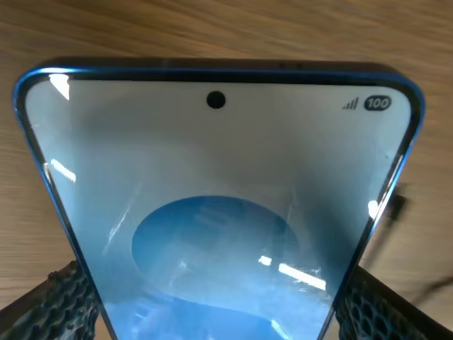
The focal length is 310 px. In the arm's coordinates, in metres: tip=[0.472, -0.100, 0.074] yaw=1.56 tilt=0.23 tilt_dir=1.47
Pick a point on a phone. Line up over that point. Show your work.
Phone: at (221, 163)
Where the gripper would land: (220, 278)
Error right in the image ~ -0.001 m
Error up in the image ~ 0.045 m
Image right, in the arm's axes = (cos(yaw), sin(yaw)) = (cos(1.56), sin(1.56)) = (0.011, 1.000)
Image up, in the arm's axes = (-sin(yaw), cos(yaw)) = (-1.000, 0.011)
Move = error right * image right + error up * image up = -0.001 * (0.011, 1.000) + 0.045 * (-1.000, 0.011) = (-0.045, -0.001) m
New position = tip + move = (0.472, -0.100) + (-0.045, -0.001) = (0.427, -0.101) m
Length of the move = sqrt((-0.045)**2 + (-0.001)**2) = 0.045 m
Already lined up (within 0.02 m)? 0.045 >= 0.02, so no
